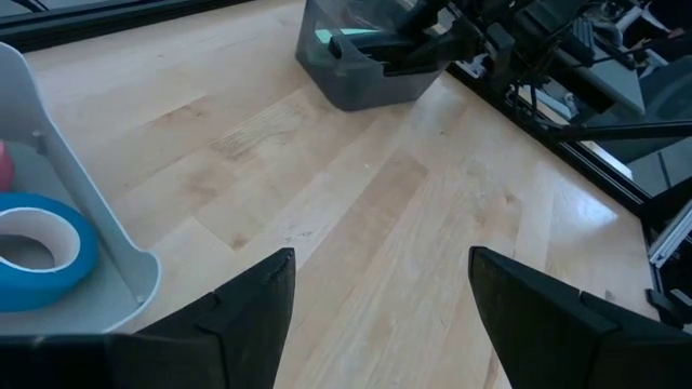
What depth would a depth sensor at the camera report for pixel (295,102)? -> The camera is 0.410 m from pixel (295,102).
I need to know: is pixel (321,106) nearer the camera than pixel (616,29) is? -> yes
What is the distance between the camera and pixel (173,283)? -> Its depth is about 0.243 m.
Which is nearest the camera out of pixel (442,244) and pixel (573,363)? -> It looks like pixel (573,363) is nearer.
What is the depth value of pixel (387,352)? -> 0.280 m.
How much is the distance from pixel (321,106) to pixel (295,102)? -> roughly 0.033 m
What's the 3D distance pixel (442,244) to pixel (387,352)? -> Roughly 0.140 m.
